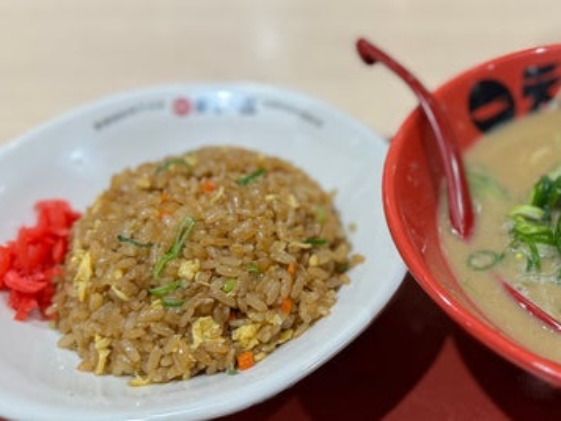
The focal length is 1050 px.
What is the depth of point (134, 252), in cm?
38.7
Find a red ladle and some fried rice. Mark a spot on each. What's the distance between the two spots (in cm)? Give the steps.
Red ladle: pixel (453, 173), depth ≈ 41.2 cm
Fried rice: pixel (198, 266), depth ≈ 38.2 cm
Gap in the image plane ≈ 9.9 cm
Depth gap = 41.2 - 38.2 = 3.0 cm
Distance = sqrt(gap in the image plane^2 + depth gap^2) = sqrt(9.9^2 + 3.0^2) = 10.3 cm
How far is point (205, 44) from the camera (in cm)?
59.2
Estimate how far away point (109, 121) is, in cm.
47.5
